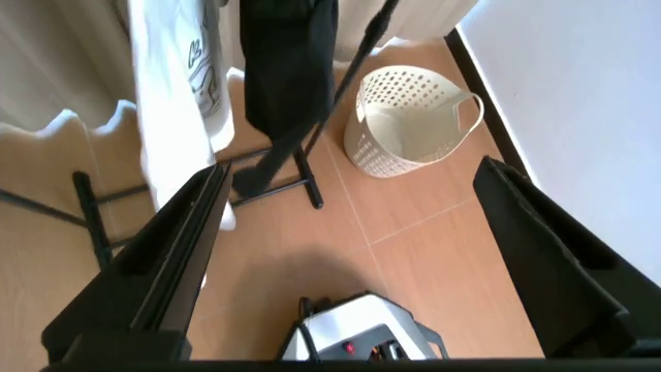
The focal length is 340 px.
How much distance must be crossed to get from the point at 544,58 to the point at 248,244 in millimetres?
1355

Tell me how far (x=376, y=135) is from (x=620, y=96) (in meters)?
0.855

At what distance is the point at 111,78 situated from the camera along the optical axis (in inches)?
43.09

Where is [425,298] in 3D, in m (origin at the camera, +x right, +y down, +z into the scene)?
(0.392, 0.459, 1.343)

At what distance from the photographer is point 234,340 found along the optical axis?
1146mm

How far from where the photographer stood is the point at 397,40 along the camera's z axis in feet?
5.290

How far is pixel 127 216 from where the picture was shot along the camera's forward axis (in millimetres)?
1181

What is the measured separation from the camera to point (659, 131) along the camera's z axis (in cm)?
105.5

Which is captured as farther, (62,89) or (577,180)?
(577,180)

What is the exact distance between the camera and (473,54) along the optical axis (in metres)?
1.610

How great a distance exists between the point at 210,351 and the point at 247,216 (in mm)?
476

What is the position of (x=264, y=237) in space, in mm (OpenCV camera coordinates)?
(-234, 200, 1261)

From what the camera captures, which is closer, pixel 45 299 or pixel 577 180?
pixel 45 299

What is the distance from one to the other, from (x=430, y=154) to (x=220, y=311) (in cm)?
97.9

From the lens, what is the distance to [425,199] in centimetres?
147.0

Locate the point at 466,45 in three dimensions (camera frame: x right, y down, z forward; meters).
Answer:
(0.677, -0.672, 1.631)

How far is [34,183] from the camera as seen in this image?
1134 mm

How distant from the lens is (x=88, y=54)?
95.9cm

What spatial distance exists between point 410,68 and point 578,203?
889mm

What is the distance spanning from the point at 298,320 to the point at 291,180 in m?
0.554

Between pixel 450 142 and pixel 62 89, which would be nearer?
pixel 62 89
